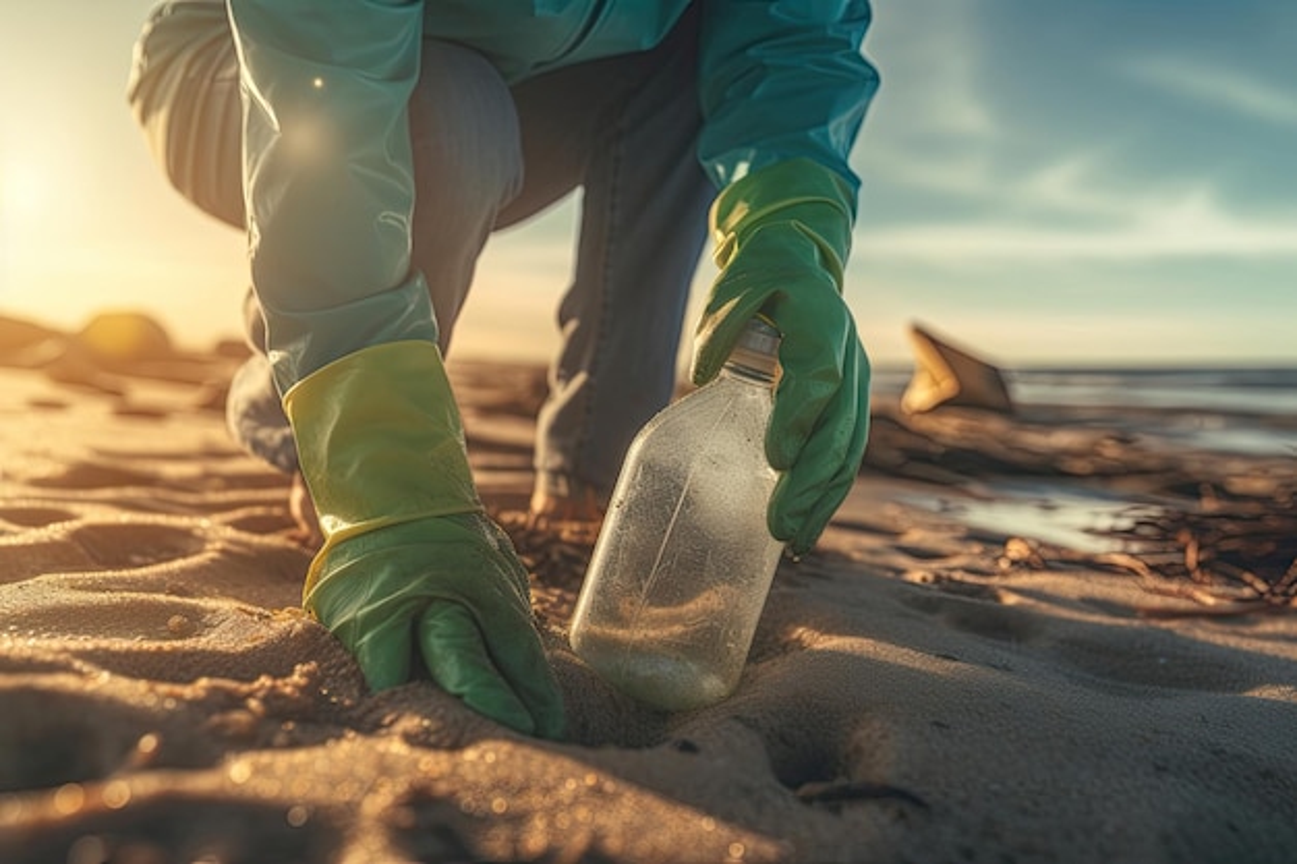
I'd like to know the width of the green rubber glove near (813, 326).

To grasp the green rubber glove near (813, 326), the gripper must open about 0.097m.

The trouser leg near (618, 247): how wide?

Measured across, the trouser leg near (618, 247) comes to 0.175m.

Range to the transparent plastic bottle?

From the viewpoint of this photo, the transparent plastic bottle is 0.936m away.

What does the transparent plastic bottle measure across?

A gripper closing on the transparent plastic bottle needs an opening of about 0.106m.

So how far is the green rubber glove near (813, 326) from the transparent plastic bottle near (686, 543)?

The distance separating the green rubber glove near (813, 326) and the transparent plastic bottle near (686, 543) is roughly 0.151m.

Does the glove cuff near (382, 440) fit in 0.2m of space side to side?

yes

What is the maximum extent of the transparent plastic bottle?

Measured along its longest side, the transparent plastic bottle is about 0.235m.

